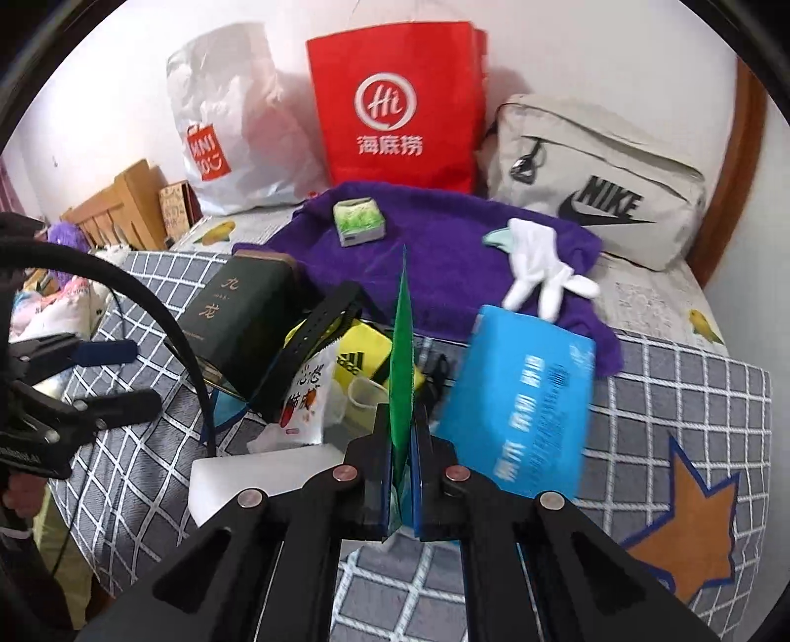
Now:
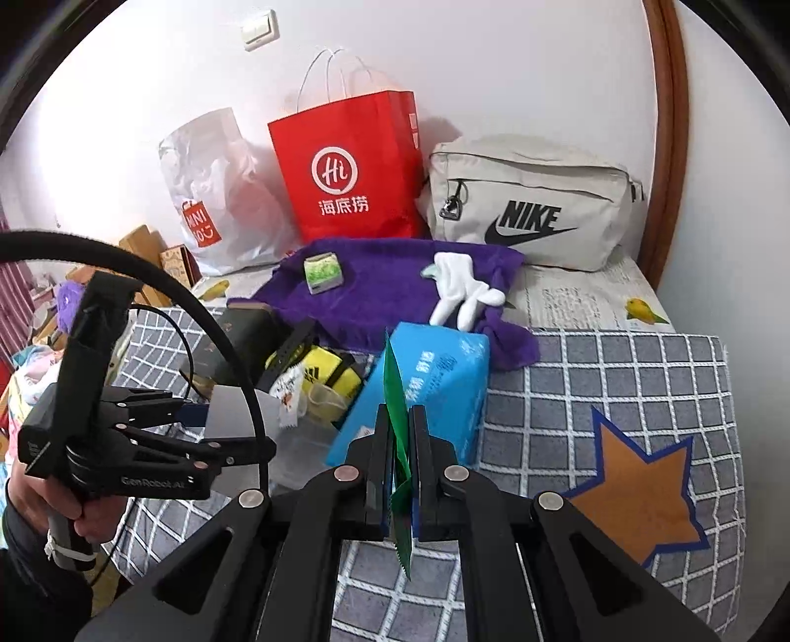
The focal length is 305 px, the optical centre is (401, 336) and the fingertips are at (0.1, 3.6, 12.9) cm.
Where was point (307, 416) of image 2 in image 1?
[346, 423]
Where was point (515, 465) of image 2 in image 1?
[601, 498]
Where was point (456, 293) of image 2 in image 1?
[537, 273]
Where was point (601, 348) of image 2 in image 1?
[679, 365]
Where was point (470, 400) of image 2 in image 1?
[578, 421]
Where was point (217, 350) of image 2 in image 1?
[217, 315]
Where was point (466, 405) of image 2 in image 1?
[574, 428]
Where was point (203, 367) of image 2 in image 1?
[199, 341]
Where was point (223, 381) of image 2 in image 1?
[220, 363]
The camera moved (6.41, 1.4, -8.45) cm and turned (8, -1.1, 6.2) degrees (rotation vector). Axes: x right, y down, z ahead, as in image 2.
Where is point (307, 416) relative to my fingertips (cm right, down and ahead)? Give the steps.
Same point in image 1: (346, 423)
Lens distortion: small
With the camera's turn undone = (346, 423) rotated by (-8, 1.1, -6.2) degrees = (362, 476)
Shift in y = 476 - 416 = 60 px
Pixels from centre = 476 - 336 = 140 px
Depth = (focal length * move down - pixels from centre * move ahead) / shift = (305 * 1.4 - 140 * (-8.45)) / 60 = (427 - (-1183)) / 60 = 1610 / 60 = 26.8 cm
Right of the camera: about -8.7 cm
Down from the camera: about 7.5 cm
From the fingertips = (right, down, depth) - fingertips = (-8.7, 7.5, 26.8) - (0.1, 3.6, 12.9) = (-8.8, 3.9, 13.9) cm
Between the fingers? no
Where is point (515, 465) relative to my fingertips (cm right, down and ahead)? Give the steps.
Same point in image 1: (601, 498)
Lens distortion: too large to triangulate
Estimated depth: about 22.6 cm
Right of the camera: about 9.6 cm
Down from the camera: about 10.8 cm
From the fingertips = (right, down, depth) - fingertips = (9.6, 10.8, 22.6) - (0.1, 3.6, 12.9) = (9.5, 7.2, 9.7) cm
Between the fingers? no
